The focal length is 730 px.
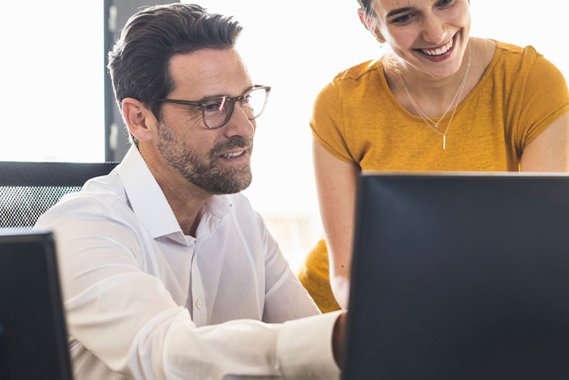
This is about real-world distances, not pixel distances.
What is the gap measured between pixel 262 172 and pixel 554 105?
1.48m

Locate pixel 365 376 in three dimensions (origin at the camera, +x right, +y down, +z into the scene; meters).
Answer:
(0.07, 0.16, 0.62)

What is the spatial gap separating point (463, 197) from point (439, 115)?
1.08m

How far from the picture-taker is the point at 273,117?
114 inches

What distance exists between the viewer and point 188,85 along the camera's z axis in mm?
1419

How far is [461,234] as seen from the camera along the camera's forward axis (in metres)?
0.63

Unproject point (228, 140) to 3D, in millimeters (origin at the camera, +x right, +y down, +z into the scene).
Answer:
(-109, -97, 1426)

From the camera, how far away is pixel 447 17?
5.00 ft

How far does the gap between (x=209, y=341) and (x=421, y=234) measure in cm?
29

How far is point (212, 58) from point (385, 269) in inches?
36.2

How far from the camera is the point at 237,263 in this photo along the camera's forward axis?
58.4 inches

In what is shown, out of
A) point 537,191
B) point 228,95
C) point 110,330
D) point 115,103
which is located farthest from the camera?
point 115,103

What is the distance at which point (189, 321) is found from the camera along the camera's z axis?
0.86 m

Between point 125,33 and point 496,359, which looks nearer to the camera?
point 496,359

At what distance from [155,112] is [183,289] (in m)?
0.35

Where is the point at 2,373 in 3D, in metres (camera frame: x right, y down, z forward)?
(-0.23, 0.15, 0.62)

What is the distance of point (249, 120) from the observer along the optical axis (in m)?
1.46

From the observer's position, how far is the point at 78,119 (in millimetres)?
2524

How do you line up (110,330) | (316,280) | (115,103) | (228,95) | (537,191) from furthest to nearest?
1. (115,103)
2. (316,280)
3. (228,95)
4. (110,330)
5. (537,191)

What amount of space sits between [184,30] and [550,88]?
2.59 ft

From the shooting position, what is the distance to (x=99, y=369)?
1.22 meters

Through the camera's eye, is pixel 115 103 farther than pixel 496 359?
Yes

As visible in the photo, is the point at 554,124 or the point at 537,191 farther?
the point at 554,124
